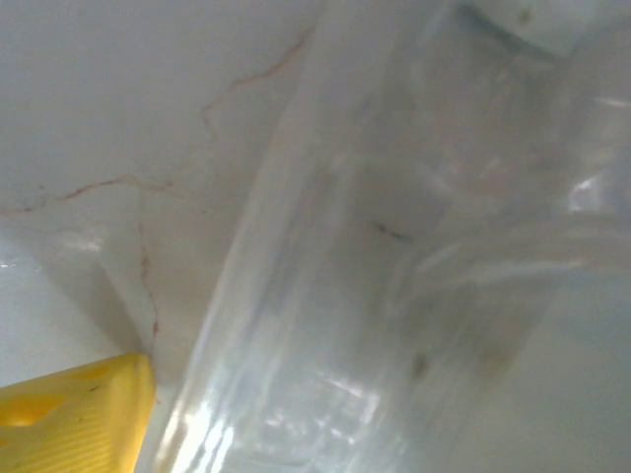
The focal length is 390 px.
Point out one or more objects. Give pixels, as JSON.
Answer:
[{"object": "clear plastic bottle", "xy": [394, 247]}]

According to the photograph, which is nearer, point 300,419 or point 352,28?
point 352,28

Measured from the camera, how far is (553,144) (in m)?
0.071

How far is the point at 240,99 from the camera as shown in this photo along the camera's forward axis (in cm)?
6.9

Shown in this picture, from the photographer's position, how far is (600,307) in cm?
8.4

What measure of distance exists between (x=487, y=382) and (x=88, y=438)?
3.38 inches

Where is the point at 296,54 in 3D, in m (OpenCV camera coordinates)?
(-0.003, -0.031, 0.066)

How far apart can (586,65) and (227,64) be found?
2.40 inches

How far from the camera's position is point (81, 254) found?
0.081m

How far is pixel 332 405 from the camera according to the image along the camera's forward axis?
9.5 cm

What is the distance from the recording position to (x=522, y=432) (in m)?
0.078

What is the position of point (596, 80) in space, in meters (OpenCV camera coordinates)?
(0.049, -0.027, 0.066)

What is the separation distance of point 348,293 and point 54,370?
0.245 ft

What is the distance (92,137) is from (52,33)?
0.057 ft

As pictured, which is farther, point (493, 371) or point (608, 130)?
point (493, 371)

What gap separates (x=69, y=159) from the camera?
0.073 meters

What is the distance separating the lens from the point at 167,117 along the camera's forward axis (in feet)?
0.230
